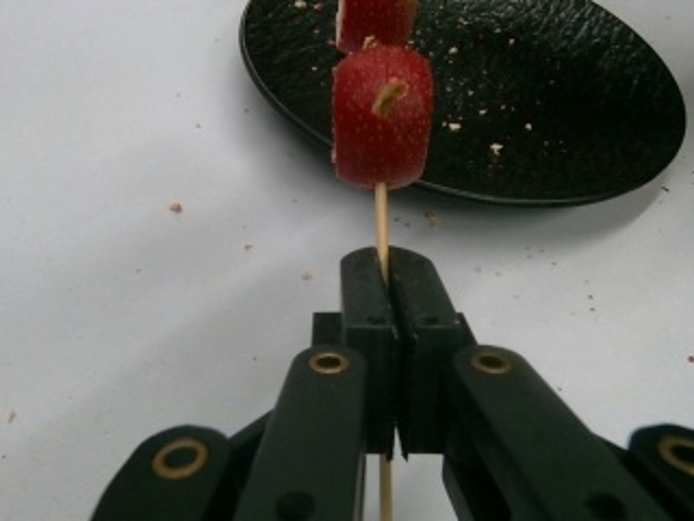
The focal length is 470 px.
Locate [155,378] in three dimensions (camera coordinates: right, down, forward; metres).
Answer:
(-0.056, 0.035, 0.136)

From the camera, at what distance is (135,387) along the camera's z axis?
0.13 metres

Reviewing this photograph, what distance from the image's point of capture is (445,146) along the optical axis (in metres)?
0.20

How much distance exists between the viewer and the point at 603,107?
225mm

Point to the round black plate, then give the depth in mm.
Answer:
[545,98], 228 mm

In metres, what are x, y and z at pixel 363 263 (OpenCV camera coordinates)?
(0.003, 0.001, 0.097)

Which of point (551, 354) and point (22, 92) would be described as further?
point (22, 92)

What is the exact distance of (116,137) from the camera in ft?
0.63

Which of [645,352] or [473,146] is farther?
[473,146]

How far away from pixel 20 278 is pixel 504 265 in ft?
0.55

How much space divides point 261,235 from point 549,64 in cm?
18.2

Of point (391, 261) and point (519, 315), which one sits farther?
point (519, 315)

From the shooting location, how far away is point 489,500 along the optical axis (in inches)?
2.55

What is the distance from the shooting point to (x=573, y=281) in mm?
177

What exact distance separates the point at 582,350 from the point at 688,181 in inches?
4.74

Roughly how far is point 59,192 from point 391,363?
15.3 cm

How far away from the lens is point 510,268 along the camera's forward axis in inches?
6.95

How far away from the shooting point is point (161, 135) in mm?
195

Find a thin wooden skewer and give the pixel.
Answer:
(378, 222)
